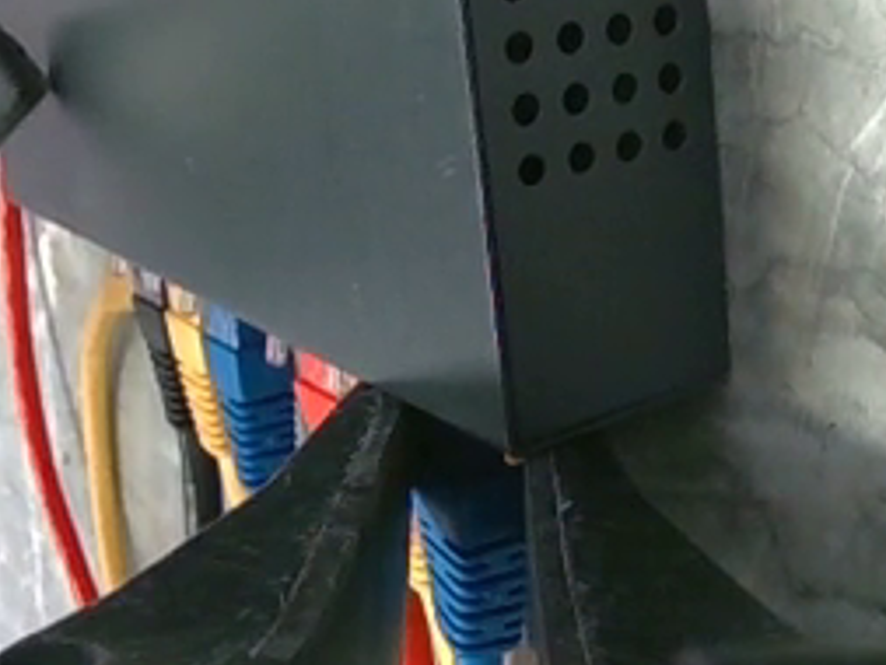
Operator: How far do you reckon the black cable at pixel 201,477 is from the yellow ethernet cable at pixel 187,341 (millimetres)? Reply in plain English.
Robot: Measured point to point, the black cable at pixel 201,477 and the yellow ethernet cable at pixel 187,341 are 34 mm apart.
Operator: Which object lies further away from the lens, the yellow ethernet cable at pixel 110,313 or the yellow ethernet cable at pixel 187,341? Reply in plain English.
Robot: For the yellow ethernet cable at pixel 110,313 versus the yellow ethernet cable at pixel 187,341, the deeper object is the yellow ethernet cable at pixel 110,313.
